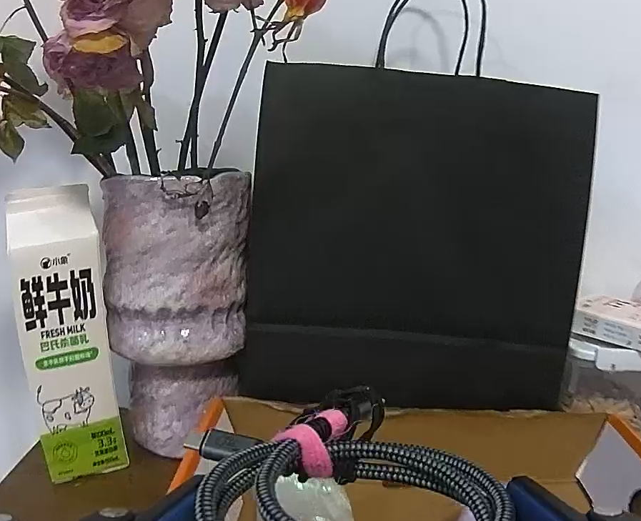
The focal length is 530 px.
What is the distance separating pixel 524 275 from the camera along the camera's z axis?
379 mm

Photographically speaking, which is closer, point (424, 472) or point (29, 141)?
point (424, 472)

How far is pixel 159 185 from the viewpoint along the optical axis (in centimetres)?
37.1

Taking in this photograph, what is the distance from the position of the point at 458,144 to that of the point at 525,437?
0.24 m

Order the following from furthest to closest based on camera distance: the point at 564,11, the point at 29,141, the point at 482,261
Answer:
the point at 29,141
the point at 564,11
the point at 482,261

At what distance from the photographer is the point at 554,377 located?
1.274 ft

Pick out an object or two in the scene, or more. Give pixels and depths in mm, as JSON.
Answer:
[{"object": "brown table", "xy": [8, 499], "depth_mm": 350}, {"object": "open cardboard box", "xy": [594, 442], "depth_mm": 390}, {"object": "black paper bag", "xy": [423, 235], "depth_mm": 388}]

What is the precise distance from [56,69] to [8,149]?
0.08 metres

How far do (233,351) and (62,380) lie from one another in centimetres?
14.0

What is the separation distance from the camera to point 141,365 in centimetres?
42.6

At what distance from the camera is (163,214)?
1.249 ft

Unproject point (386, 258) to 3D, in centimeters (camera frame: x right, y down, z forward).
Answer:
(4.9, -0.2, 39.4)

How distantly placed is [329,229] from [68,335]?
21.3 cm

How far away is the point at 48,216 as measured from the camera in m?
0.37

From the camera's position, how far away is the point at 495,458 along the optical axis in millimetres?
395

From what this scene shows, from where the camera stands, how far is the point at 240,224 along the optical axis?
416 mm

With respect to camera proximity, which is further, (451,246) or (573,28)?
(573,28)

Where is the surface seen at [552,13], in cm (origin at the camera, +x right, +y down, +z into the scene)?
(21.7, -25.3, 44.9)
